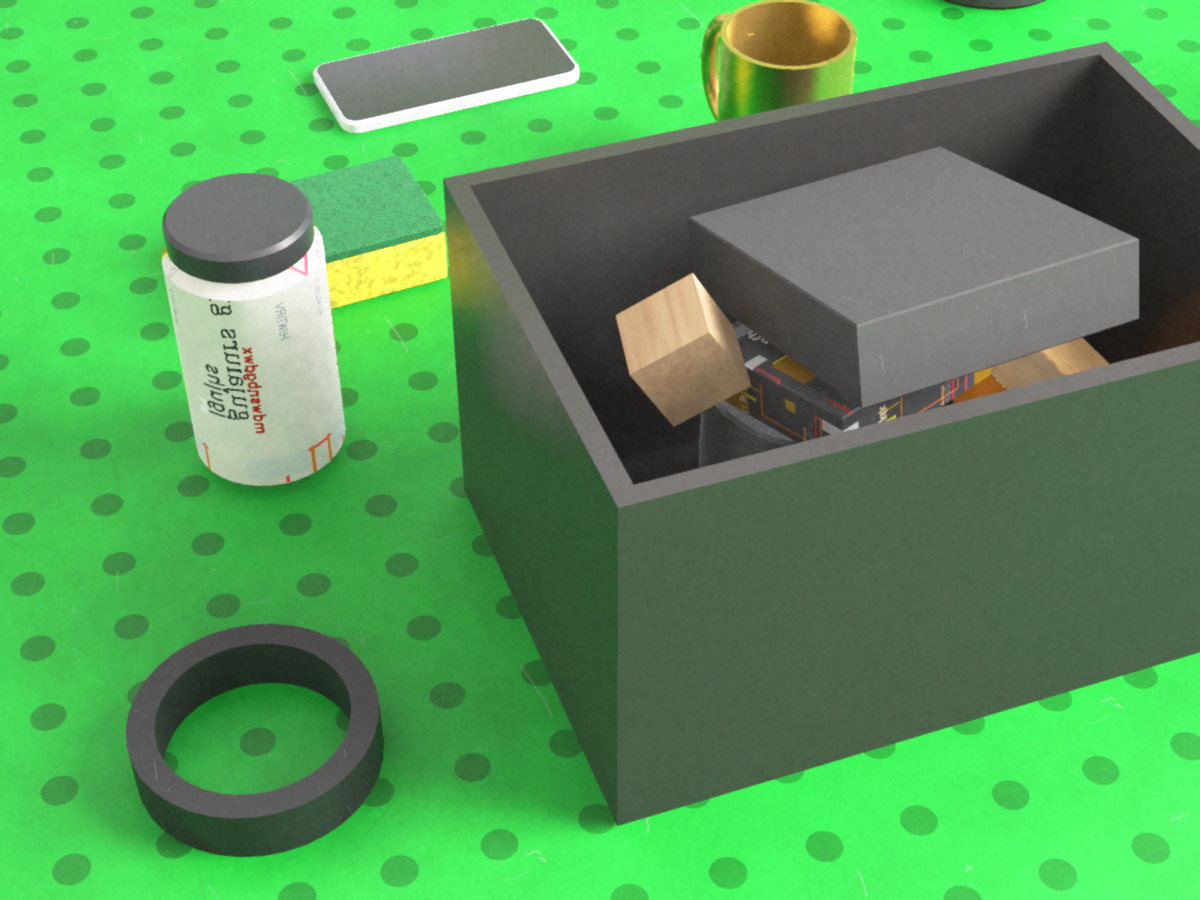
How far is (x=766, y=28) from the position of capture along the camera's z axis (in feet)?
3.381

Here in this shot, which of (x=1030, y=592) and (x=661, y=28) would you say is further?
(x=661, y=28)

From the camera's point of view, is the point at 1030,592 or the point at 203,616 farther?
the point at 203,616

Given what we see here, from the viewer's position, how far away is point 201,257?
0.817 m

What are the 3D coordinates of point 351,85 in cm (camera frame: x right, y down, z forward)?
(-14.2, -20.9, 114.0)

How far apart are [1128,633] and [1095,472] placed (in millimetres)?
105

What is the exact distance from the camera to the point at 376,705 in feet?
2.553

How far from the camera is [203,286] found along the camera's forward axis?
2.716ft

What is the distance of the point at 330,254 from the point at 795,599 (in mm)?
365

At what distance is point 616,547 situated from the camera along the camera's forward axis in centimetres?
66.4

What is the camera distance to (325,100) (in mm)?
1140

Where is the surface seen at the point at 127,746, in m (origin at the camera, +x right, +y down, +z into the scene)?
(-0.181, 0.114, 0.764)

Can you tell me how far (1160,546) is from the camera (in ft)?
2.526

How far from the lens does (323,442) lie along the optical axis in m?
0.898

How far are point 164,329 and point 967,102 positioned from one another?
409mm

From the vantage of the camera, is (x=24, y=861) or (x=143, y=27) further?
(x=143, y=27)

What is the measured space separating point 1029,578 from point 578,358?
22.3 centimetres
